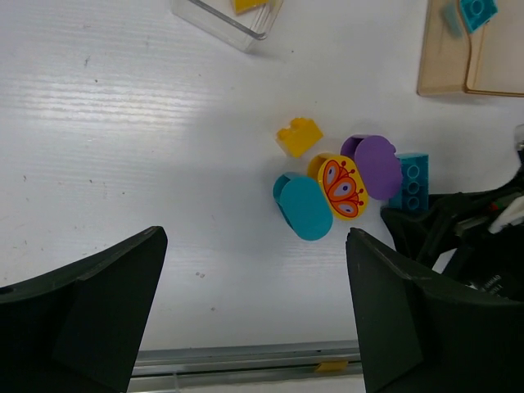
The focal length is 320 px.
Planning a pinch grasp on the purple block: how wide is it? A rough figure will do. Reply in plain English.

Side to side, the width of the purple block is about 4 cm.

How long is the purple block physically? A rough figure will do. Reply in plain English.

The real-world length of the purple block comes to approximately 7 cm.

Checking: how far is the yellow brick seen at 295,139 from the purple block seen at 372,151? A rough figure will do. Reply in plain English.

The actual distance between the yellow brick seen at 295,139 and the purple block seen at 372,151 is close to 7 cm.

camera to the yellow brick seen at 295,139 distance pls
A rough figure will do. Reply in plain English.

Along the camera's viewing axis, the yellow brick seen at 295,139 is 27 cm out.

